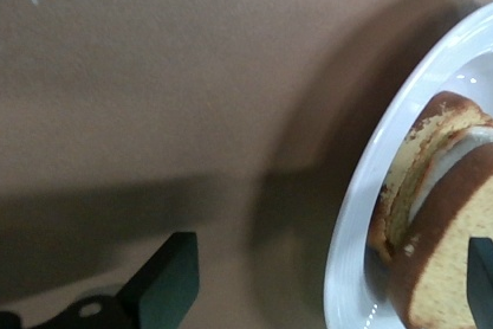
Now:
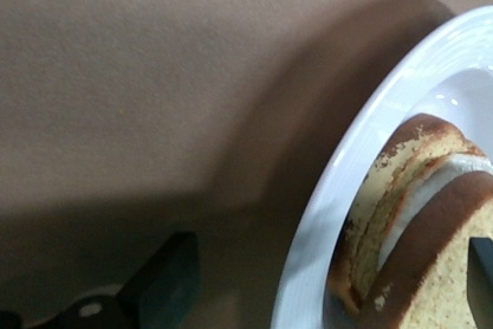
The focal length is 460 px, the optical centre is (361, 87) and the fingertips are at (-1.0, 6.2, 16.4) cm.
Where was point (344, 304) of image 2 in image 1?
[380, 254]
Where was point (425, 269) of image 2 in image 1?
[446, 223]
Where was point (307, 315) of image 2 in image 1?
[352, 265]
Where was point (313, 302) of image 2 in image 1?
[357, 255]
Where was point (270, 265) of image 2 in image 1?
[324, 218]
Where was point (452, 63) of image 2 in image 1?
[471, 49]
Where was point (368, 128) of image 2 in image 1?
[401, 110]
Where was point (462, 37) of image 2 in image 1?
[481, 27]
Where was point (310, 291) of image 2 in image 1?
[354, 246]
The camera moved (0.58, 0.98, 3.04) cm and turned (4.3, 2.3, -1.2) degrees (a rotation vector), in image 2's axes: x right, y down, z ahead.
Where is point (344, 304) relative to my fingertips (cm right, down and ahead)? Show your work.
In image 1: (380, 254)
Lens distortion: small
Without the rotation = (380, 254) rotated by (-4.3, -2.3, 1.2) degrees = (358, 294)
Disparity in x = 358 - 344 = 14 px
Pixels from centre = 358 - 361 = -3 px
Depth = (focal length * move right - pixels from centre * move ahead) / disparity = (460 * 0.58 - (-3) * 3.04) / 14 = (266.8 - (-9.12)) / 14 = 275.92 / 14 = 19.7 cm
Right of the camera = (x - centre x) * depth / focal length = (344 - 361) * 19.7 / 460 = -0.7 cm
Down from the camera = (y - centre y) * depth / focal length = (304 - 87) * 19.7 / 460 = 9.3 cm
From the fingertips = (right, down, depth) - fingertips = (-0.7, 9.3, 19.7) - (-1.0, 6.2, 16.4) = (0.3, 3.1, 3.3) cm
Between the fingers? no
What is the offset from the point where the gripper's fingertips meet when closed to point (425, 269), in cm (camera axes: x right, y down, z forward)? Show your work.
In image 1: (446, 223)
Lens distortion: small
Without the rotation = (446, 223) rotated by (-4.3, -2.3, 1.2) degrees = (426, 262)
Disparity in y = 262 - 269 = -7 px, too small to triangulate
Depth ~ 17.2 cm
Right of the camera = (x - centre x) * depth / focal length = (425 - 361) * 17.2 / 460 = 2.4 cm
Down from the camera = (y - centre y) * depth / focal length = (269 - 87) * 17.2 / 460 = 6.8 cm
From the fingertips = (right, down, depth) - fingertips = (2.4, 6.8, 17.2) - (-1.0, 6.2, 16.4) = (3.4, 0.6, 0.8) cm
Between the fingers? maybe
